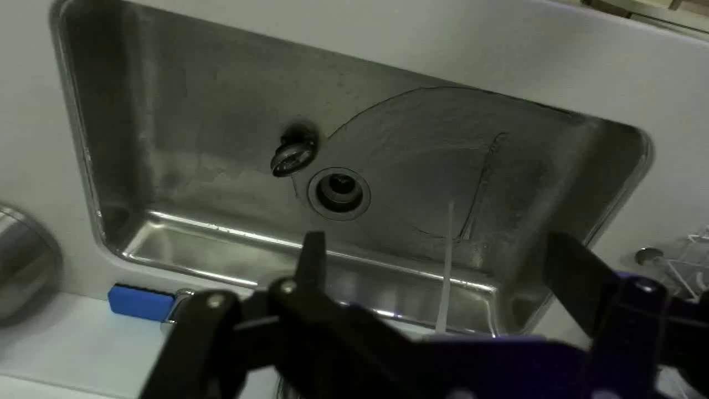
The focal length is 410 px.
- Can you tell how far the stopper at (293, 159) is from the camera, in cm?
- 66.7 cm.
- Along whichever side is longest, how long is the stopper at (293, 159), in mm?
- close to 100 mm
